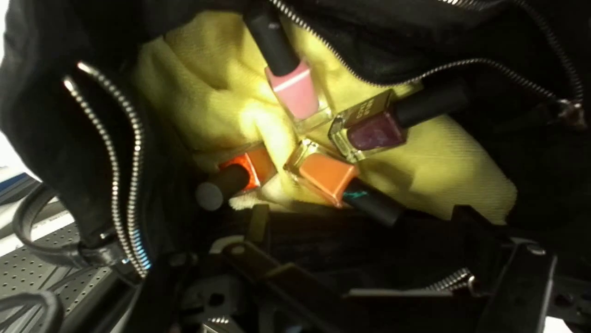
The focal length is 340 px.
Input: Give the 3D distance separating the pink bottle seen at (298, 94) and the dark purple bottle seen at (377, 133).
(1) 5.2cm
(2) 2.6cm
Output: 1
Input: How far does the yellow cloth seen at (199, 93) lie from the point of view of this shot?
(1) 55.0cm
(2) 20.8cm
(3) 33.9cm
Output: 2
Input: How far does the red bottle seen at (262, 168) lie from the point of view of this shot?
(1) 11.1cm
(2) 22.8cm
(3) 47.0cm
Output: 2
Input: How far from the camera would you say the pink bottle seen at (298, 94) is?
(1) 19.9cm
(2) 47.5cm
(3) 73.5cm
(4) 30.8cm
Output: 1
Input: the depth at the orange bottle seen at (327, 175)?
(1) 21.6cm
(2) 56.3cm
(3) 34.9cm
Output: 1
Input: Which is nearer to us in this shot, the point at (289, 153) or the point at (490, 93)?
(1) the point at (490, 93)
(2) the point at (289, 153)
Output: 1
